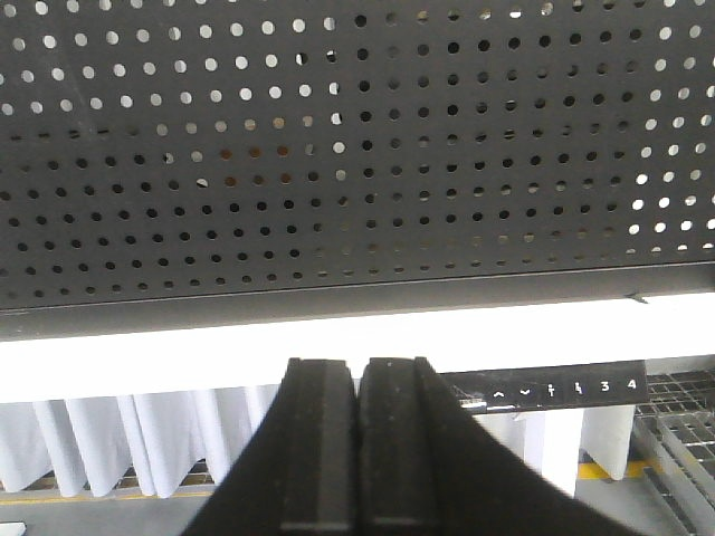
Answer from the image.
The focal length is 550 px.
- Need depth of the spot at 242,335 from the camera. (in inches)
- About 14.1 inches
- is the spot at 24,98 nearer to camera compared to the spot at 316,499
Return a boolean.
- False
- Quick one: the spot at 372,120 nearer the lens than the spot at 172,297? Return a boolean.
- True
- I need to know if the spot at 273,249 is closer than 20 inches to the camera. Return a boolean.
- True
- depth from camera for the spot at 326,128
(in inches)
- About 12.0 inches
